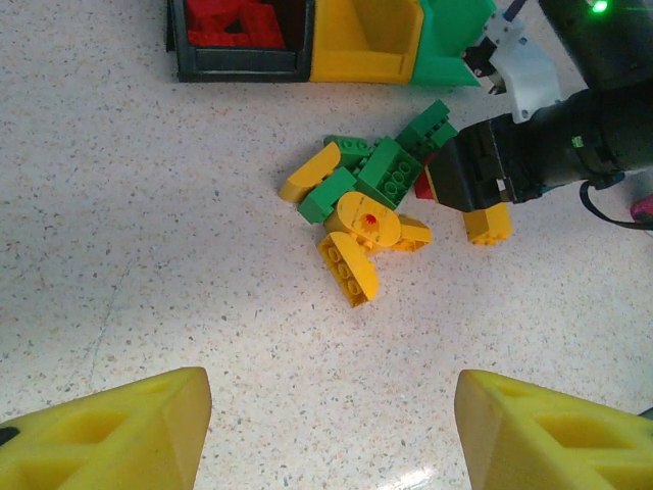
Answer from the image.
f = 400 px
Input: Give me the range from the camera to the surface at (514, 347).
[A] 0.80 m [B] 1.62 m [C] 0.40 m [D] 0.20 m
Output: [C] 0.40 m
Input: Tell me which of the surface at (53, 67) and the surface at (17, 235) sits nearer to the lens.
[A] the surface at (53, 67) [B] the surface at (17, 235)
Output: [B] the surface at (17, 235)
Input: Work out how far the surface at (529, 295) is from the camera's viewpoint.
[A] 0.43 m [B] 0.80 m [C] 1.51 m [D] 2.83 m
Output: [A] 0.43 m
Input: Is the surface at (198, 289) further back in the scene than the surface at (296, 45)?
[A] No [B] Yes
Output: [A] No
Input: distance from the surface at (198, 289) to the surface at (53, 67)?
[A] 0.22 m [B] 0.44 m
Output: [A] 0.22 m
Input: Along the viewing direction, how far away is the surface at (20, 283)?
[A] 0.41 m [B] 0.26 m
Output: [B] 0.26 m
